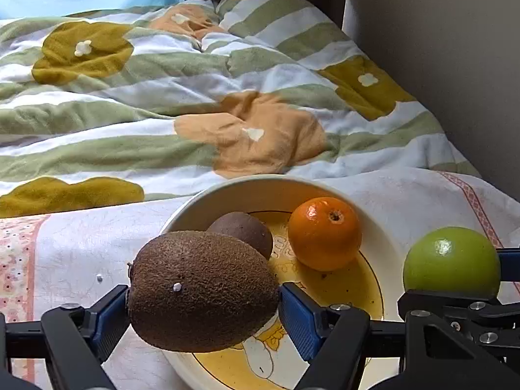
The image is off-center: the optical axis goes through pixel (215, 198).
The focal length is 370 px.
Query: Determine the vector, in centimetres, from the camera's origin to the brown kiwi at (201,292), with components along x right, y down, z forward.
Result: [-0.1, 2.8, 12.0]
